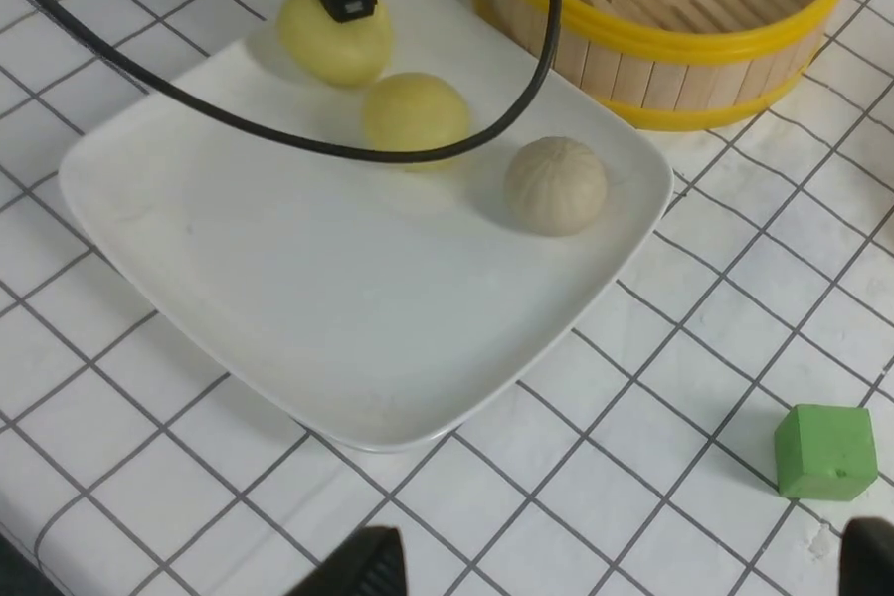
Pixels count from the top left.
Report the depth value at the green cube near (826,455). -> 39.1 centimeters.
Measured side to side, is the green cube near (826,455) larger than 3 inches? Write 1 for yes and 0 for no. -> 0
